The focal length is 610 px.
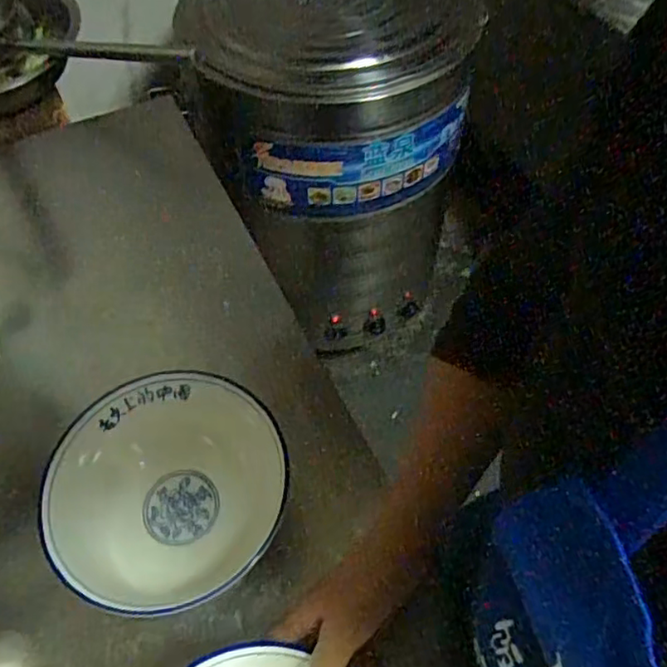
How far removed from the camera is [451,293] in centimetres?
155.2

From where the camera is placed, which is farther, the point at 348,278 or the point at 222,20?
the point at 348,278

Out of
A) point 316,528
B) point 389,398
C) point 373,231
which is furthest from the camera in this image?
point 389,398

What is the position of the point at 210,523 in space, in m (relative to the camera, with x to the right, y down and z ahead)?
(-0.111, 0.172, 0.554)

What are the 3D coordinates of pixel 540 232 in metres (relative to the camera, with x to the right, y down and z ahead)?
(0.508, -0.248, 1.496)

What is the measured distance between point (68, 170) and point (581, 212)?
1.143 m

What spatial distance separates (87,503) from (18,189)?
0.521 metres

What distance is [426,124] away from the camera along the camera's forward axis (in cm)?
97.6

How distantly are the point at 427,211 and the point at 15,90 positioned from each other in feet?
2.495

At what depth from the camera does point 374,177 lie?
101.5cm

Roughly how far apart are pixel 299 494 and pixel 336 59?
2.123 ft

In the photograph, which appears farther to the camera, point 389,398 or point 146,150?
point 389,398

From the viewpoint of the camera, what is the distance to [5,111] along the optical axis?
0.939 metres

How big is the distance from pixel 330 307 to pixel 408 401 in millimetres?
335

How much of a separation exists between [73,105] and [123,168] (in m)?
0.604

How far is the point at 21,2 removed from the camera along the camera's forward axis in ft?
3.175

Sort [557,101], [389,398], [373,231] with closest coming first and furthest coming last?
[373,231] < [557,101] < [389,398]

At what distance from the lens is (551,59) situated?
1185mm

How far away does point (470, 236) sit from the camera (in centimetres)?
147.3

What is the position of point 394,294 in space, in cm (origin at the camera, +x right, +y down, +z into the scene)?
(13.5, -8.8, 134.3)

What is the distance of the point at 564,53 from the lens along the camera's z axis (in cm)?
118.0

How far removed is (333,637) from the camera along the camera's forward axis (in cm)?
41.7

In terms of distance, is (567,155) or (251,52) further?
(567,155)
